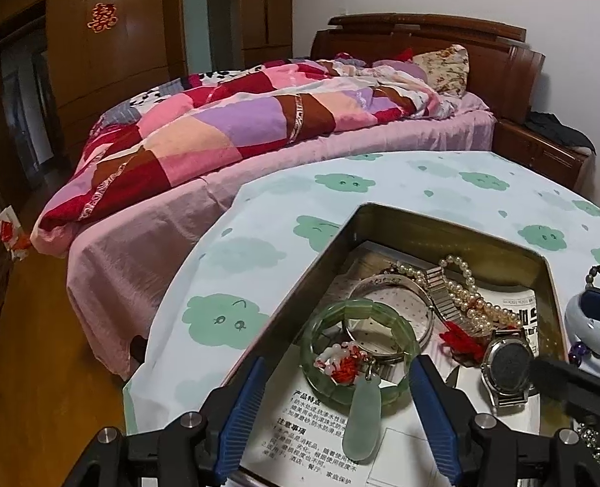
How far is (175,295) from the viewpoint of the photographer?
24.0 centimetres

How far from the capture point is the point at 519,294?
0.183m

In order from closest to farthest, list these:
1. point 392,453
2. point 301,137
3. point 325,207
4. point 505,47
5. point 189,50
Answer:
point 392,453, point 325,207, point 301,137, point 505,47, point 189,50

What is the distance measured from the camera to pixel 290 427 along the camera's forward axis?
128 millimetres

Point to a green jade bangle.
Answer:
[358, 351]

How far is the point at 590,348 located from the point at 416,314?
0.464 feet

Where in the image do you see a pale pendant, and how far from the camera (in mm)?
(362, 423), 116 mm

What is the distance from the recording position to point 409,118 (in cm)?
113.8

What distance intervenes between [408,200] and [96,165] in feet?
2.771

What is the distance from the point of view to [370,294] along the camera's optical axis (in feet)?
0.669

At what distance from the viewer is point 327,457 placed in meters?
0.114

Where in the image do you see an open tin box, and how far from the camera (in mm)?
[437,224], 204 mm

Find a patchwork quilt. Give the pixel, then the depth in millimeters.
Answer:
[254, 115], 820 millimeters

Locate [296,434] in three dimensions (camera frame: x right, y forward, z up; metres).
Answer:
(-0.004, 0.125, -0.091)

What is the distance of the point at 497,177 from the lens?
13.63 inches

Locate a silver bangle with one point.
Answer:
(394, 295)

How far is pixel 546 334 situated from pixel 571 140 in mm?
1624

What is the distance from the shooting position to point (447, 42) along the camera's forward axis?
4.695 feet

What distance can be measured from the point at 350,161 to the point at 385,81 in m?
1.186

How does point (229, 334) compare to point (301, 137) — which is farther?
point (301, 137)

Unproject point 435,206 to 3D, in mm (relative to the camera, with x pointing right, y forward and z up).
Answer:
(141, 297, 42)

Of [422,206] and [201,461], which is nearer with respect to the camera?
[201,461]

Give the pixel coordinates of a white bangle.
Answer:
(599, 331)
